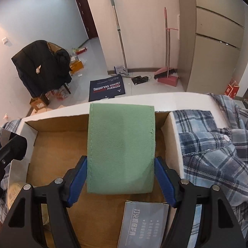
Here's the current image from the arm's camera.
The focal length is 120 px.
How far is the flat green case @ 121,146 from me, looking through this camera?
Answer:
4.4 in.
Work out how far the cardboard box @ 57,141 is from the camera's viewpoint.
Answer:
6.7 in.
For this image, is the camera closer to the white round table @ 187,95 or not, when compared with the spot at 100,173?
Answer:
No.
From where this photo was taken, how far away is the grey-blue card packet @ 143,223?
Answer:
3.4 in.
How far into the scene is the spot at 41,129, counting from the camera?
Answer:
6.9 in.
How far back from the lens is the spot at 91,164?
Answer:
4.1 in.
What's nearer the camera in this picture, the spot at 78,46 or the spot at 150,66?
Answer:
The spot at 150,66.
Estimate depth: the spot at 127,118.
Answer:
4.6 in.
